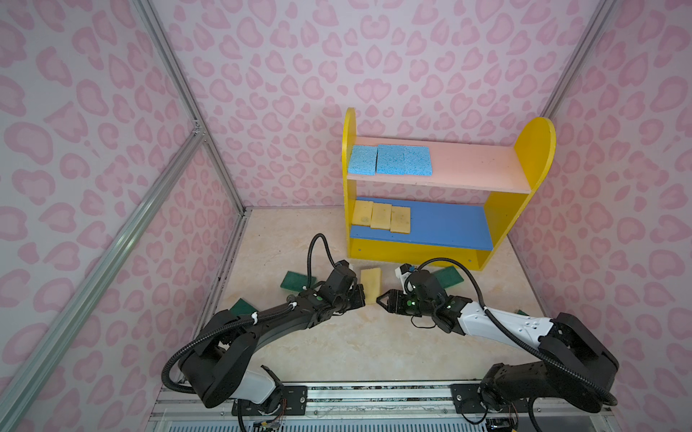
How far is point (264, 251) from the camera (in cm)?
109.0
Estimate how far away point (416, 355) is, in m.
0.828
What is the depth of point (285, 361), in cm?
82.1
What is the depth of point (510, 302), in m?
0.938
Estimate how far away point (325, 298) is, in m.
0.681
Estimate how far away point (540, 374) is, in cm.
51.0
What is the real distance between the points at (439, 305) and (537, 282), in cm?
59.4
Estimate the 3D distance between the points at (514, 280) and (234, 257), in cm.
108.3
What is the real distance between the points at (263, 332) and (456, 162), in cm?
65.3
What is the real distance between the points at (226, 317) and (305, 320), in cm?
17.3
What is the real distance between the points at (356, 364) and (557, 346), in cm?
54.7
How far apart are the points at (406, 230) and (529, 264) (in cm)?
54.8
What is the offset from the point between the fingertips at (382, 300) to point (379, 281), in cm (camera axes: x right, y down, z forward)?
-0.5, -5.5, 3.1
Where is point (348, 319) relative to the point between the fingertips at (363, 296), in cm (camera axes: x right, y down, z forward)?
-5.1, 8.5, 3.0
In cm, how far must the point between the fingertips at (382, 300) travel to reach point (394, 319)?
10.7
